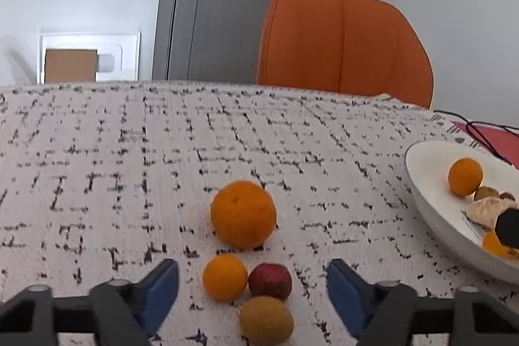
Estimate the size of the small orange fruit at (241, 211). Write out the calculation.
True size ≈ 4.2 cm
Edges: (233, 182), (253, 247)
Size in the image = √((253 − 233)² + (247 − 182)²) = 68 px
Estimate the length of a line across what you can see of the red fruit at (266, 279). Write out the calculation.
True size ≈ 2.4 cm
Edges: (248, 277), (291, 283)
Size in the image = √((291 − 248)² + (283 − 277)²) = 43 px
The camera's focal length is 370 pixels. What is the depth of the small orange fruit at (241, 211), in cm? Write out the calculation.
Distance from the camera = focal length × true size ÷ size in the image = 370 × 4.2 ÷ 68 = 22.9 cm
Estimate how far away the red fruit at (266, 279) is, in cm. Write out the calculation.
Distance from the camera = focal length × true size ÷ size in the image = 370 × 2.4 ÷ 43 = 20.7 cm
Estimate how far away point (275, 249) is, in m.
0.24
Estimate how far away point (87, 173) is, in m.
0.26
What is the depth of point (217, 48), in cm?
161.7
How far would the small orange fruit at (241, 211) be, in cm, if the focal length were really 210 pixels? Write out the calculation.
Distance from the camera = focal length × true size ÷ size in the image = 210 × 4.2 ÷ 68 = 13.0 cm
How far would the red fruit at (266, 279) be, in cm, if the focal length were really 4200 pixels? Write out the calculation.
Distance from the camera = focal length × true size ÷ size in the image = 4200 × 2.4 ÷ 43 = 234.4 cm
